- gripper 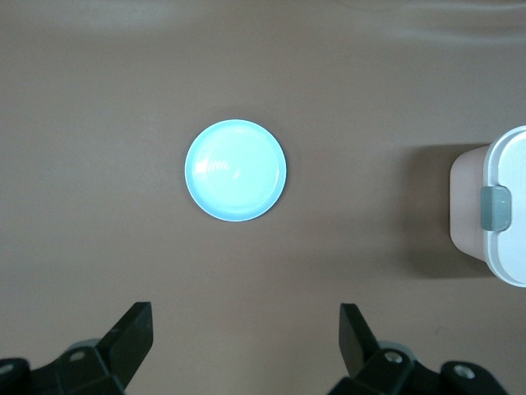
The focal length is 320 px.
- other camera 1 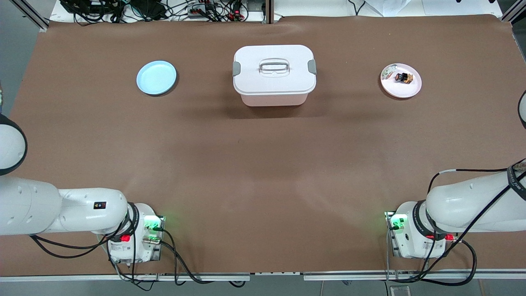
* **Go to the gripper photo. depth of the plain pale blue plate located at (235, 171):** 597 mm
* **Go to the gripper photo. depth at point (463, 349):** 622 mm
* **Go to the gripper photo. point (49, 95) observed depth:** 591 mm
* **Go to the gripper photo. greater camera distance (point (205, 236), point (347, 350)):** point (205, 236)
